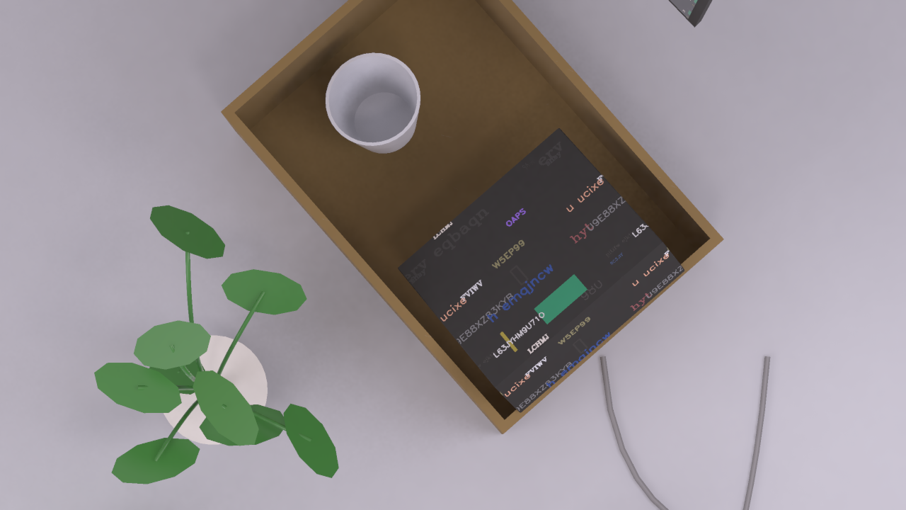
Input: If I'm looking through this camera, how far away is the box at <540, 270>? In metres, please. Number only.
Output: 2.70
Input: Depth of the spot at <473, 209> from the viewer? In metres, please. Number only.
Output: 2.76
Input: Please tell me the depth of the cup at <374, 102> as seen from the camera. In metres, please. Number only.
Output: 2.86
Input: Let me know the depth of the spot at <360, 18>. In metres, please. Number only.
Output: 2.82
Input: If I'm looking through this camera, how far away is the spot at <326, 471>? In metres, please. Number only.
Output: 2.62
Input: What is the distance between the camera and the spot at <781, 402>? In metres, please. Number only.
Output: 2.89
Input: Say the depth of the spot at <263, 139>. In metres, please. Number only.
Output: 2.90
